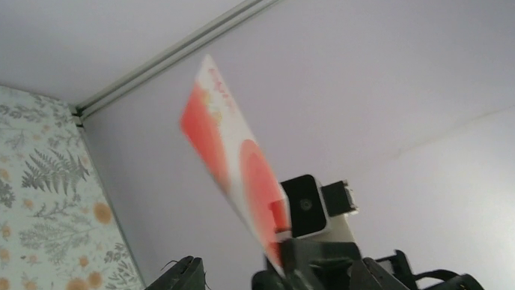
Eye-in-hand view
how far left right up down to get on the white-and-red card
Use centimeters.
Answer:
left by 2.0, up by 3.7
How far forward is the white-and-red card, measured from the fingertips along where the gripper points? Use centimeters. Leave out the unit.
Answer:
2.4
